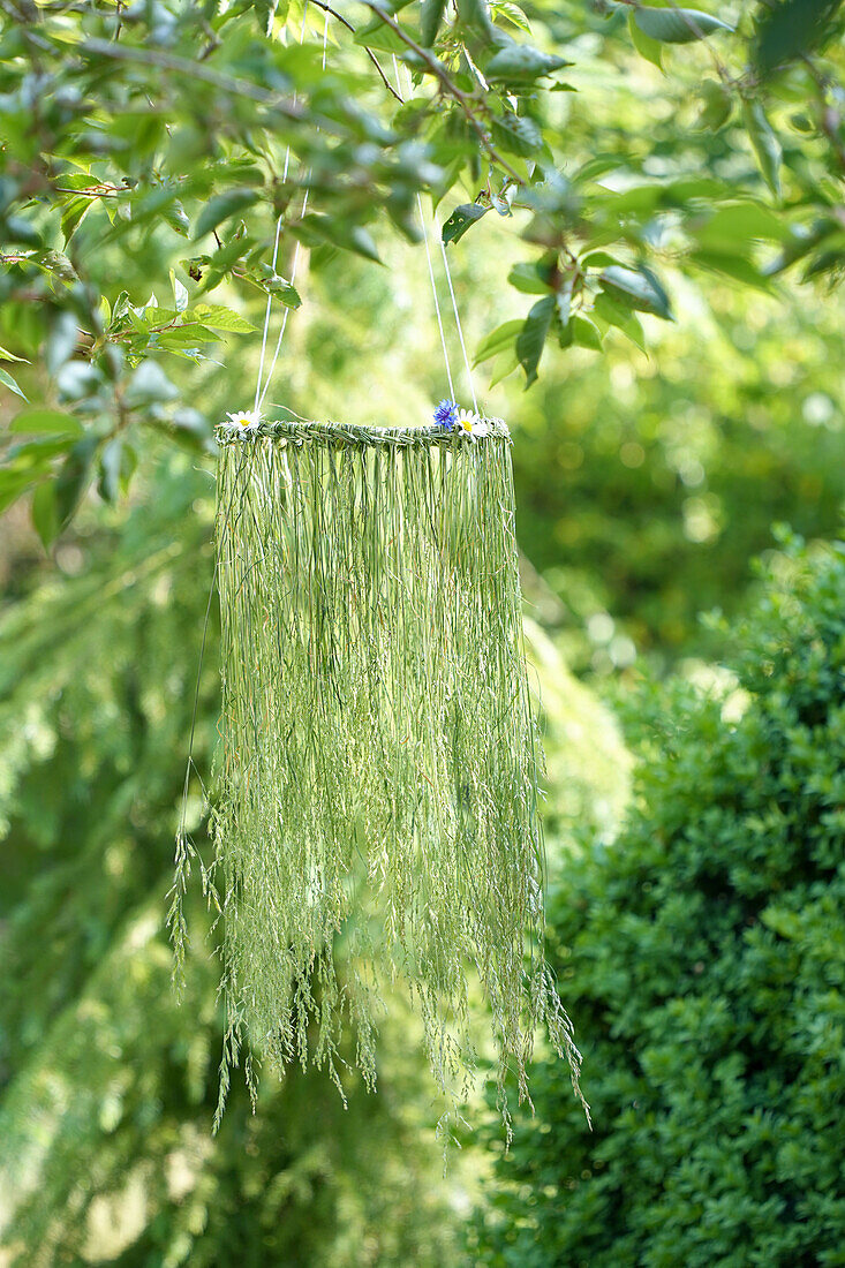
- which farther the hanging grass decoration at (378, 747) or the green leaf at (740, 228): hanging grass decoration
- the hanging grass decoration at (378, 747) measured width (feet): 0.9
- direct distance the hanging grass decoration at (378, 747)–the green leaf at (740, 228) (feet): 2.0
